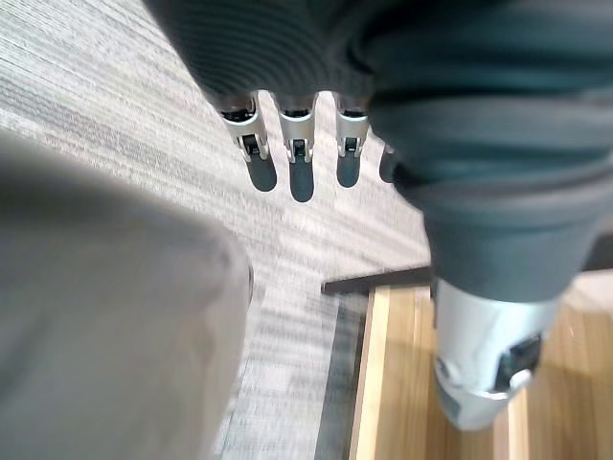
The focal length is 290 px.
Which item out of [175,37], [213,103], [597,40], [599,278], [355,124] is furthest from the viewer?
[599,278]

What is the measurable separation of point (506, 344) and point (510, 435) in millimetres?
248

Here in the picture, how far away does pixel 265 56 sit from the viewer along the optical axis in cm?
6.2

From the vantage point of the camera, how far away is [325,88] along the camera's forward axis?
0.071 metres

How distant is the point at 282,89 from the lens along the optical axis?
7.2 cm

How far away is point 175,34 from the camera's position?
0.186 ft

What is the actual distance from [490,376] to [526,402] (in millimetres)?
240

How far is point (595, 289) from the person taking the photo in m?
0.206

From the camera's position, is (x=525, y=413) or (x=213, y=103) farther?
(x=525, y=413)

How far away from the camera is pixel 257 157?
0.544 feet

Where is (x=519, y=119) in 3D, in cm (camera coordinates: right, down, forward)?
(2.7, -1.5, 3.8)

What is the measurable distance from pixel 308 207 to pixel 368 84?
1.481ft

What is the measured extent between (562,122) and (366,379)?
1.238 feet

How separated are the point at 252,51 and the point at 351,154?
106 mm

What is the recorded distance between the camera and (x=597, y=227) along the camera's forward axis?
4.1cm

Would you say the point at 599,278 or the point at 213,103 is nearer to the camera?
the point at 213,103

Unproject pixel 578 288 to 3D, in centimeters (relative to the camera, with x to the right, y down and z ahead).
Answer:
(19.6, 3.9, 21.5)

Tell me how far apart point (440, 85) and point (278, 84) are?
0.043 m

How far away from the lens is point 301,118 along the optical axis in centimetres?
12.7

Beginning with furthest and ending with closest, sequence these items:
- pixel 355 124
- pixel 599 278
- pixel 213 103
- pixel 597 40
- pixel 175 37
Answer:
pixel 599 278 > pixel 355 124 > pixel 213 103 > pixel 175 37 > pixel 597 40

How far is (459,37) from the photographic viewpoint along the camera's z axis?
0.038 m

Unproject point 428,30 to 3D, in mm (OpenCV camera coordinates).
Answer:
(16, -28, 40)
